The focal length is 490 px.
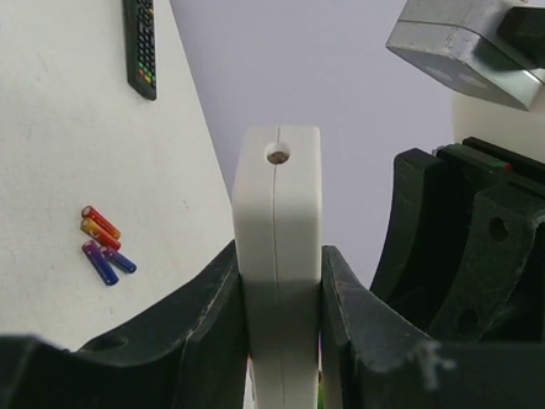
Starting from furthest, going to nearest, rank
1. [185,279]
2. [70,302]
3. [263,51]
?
[263,51]
[185,279]
[70,302]

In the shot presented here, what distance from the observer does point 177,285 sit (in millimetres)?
548

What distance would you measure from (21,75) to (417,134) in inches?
22.73

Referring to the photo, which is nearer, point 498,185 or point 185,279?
point 498,185

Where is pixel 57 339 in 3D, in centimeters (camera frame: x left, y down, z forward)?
(15.2, 9.5, 35.0)

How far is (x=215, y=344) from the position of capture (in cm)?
8.9

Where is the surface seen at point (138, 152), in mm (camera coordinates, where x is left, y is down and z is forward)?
(152, -60, 558)

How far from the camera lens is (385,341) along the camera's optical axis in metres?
0.075

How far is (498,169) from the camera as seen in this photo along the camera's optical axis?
0.158 metres

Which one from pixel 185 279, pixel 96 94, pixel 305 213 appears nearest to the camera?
pixel 305 213

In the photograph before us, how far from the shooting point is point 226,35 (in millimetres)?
860

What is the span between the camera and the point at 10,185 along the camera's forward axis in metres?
0.354

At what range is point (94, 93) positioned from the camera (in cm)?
50.6

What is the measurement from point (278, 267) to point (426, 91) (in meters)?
0.733

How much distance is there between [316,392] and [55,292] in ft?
0.915

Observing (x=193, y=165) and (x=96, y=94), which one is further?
(x=193, y=165)

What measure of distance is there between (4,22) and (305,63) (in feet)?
1.678

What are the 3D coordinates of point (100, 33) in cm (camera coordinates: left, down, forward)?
(19.7, -19.5, 56.0)

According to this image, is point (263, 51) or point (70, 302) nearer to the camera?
point (70, 302)

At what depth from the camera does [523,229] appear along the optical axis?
13.4cm

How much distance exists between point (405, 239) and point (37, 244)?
0.932ft

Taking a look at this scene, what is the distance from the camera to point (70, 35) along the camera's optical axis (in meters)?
0.497

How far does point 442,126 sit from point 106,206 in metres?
0.541
